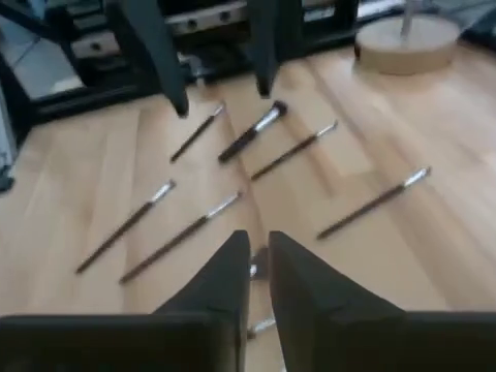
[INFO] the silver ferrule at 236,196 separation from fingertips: 0.25m
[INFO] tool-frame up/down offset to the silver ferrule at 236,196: down by 0.08m
